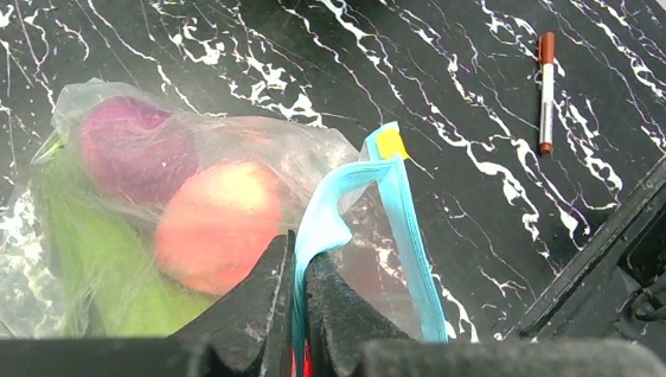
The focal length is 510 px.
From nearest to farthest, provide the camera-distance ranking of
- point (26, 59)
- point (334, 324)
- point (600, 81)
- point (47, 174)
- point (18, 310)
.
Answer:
point (334, 324), point (18, 310), point (47, 174), point (26, 59), point (600, 81)

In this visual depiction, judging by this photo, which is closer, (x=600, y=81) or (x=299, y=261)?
(x=299, y=261)

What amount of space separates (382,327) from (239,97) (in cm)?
33.9

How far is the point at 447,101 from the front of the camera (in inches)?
18.45

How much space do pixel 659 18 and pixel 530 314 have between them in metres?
0.440

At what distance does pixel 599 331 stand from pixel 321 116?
291 millimetres

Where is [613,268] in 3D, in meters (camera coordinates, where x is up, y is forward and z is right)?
(-0.071, 0.463, 0.247)

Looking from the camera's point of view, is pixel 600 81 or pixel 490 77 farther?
pixel 600 81

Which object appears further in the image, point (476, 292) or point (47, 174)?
point (476, 292)

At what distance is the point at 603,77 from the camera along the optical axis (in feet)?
1.817

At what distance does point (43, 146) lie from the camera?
334mm

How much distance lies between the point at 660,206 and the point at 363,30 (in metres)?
0.332

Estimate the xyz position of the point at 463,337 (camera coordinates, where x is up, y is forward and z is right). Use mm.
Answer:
(-111, 389, 98)

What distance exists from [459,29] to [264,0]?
195mm

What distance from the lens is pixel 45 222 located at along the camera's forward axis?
31.3 centimetres

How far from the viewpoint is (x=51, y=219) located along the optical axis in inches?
12.29

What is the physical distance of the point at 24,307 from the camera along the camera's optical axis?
29.4 cm

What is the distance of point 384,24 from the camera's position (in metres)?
0.478

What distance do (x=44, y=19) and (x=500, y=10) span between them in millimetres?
429

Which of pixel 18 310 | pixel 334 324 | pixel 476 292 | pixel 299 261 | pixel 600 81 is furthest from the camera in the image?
pixel 600 81

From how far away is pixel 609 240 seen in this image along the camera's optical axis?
1.553ft

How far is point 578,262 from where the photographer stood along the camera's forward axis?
17.81 inches

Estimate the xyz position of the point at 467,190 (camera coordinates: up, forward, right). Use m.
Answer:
(-0.001, 0.440, 0.113)
